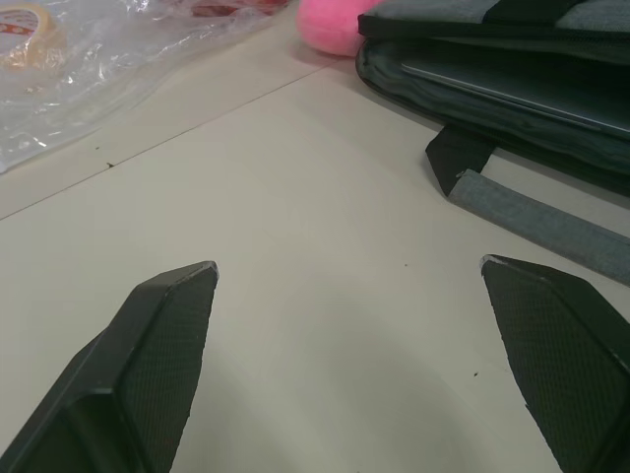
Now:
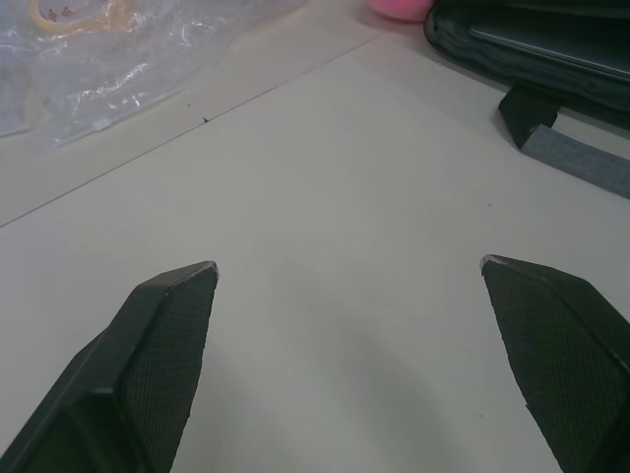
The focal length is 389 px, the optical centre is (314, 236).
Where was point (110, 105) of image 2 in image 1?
[8, 149]
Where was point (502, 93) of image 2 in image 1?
[434, 132]
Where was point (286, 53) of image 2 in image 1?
[215, 91]
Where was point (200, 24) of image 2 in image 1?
[119, 61]
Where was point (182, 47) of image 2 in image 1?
[98, 86]
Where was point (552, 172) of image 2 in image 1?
[481, 225]
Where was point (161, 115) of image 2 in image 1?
[67, 159]
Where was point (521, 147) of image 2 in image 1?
[448, 194]
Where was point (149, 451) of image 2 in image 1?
on the gripper
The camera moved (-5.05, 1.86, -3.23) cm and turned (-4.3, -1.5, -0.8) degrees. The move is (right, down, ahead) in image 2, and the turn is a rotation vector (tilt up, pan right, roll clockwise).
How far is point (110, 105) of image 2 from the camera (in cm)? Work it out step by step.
Match in image 1: (8, 149)
Lens distortion: small
Without the rotation = (8, 149) rotated by (4.3, 1.5, 0.8) degrees = (20, 116)
Parallax in x = 20 - 110 = -90 px
Pixels from centre = 20 - 314 = -294 px
Depth = (focal length × move right - pixels from centre × move ahead) / parallax = (389 × (-5.05) - (-294) × (-3.23)) / (-90) = (-1964.45 - 949.62) / (-90) = -2914.07 / (-90) = 32.4 cm
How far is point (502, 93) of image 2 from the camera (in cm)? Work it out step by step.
Match in image 1: (434, 132)
Lens distortion: small
Without the rotation = (434, 132) rotated by (4.3, 1.5, 0.8) degrees = (450, 101)
Parallax in x = 450 - 502 = -52 px
Pixels from centre = 450 - 314 = 136 px
Depth = (focal length × move right - pixels from centre × move ahead) / parallax = (389 × (-5.05) - 136 × (-3.23)) / (-52) = (-1964.45 - (-439.28)) / (-52) = -1525.17 / (-52) = 29.3 cm
